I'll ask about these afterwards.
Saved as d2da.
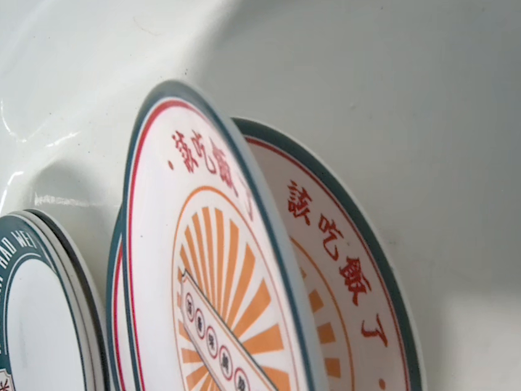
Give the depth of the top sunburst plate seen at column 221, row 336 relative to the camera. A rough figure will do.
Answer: 151 millimeters
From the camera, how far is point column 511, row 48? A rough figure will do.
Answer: 107 millimeters
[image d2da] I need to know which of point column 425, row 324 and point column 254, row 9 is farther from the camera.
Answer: point column 254, row 9
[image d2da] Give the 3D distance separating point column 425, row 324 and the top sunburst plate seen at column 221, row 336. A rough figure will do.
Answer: 73 millimeters
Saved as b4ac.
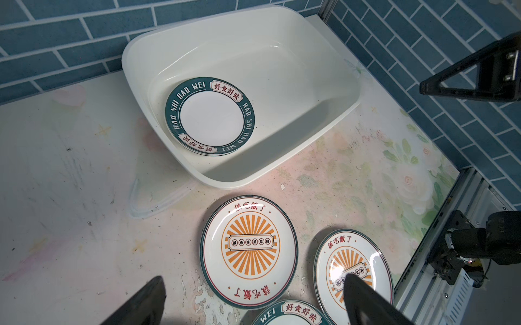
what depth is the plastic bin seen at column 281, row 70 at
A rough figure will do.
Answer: 506 millimeters
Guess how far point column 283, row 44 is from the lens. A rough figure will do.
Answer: 520 millimeters
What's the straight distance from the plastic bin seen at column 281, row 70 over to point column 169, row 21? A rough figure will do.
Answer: 286 millimeters
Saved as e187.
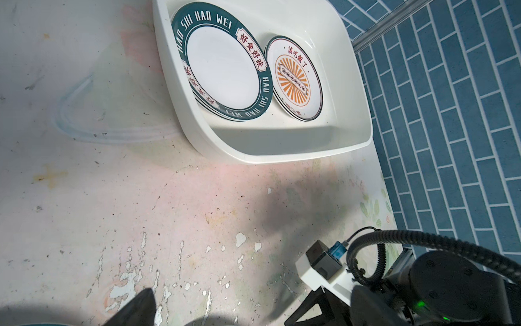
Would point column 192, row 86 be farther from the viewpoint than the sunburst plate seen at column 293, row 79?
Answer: no
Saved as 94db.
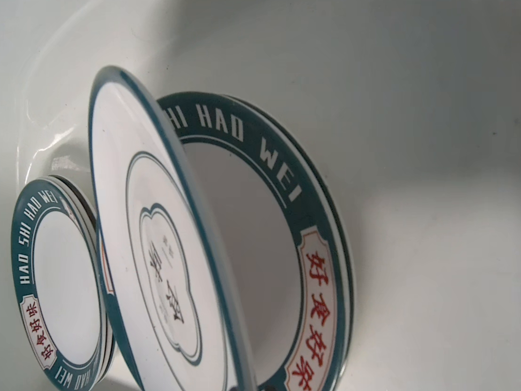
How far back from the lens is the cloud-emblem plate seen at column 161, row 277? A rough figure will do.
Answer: 151 millimeters
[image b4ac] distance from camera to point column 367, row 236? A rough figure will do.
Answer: 393 millimeters
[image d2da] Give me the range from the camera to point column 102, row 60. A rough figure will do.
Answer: 226 millimeters
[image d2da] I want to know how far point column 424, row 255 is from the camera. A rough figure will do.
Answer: 124 millimeters
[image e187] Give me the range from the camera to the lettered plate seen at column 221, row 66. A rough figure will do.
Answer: 325 millimeters
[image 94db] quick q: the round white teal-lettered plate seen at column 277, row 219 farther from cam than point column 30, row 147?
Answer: no
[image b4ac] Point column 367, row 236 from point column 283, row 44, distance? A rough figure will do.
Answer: 514 millimeters
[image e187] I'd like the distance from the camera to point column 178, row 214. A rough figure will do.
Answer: 251 millimeters
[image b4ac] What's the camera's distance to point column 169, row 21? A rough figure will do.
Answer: 399 millimeters
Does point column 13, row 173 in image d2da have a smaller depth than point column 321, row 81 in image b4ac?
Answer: yes
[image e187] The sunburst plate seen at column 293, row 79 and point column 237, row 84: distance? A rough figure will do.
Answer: 166 millimeters
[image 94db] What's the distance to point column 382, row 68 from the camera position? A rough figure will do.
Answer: 132 millimeters
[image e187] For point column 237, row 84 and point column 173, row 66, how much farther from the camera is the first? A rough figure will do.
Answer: 135 millimeters
